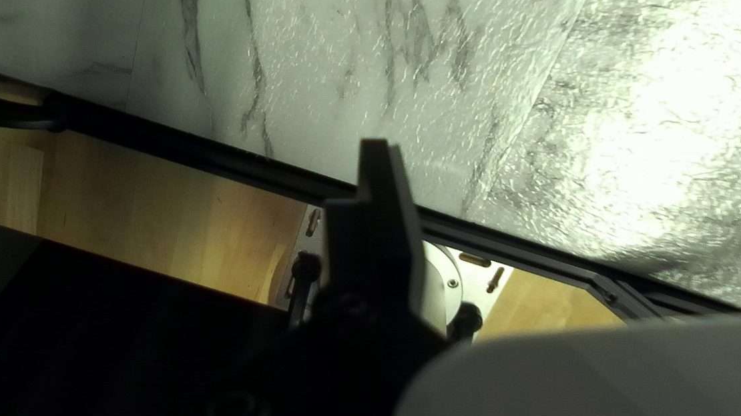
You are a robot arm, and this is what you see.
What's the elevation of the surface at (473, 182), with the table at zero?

0 cm

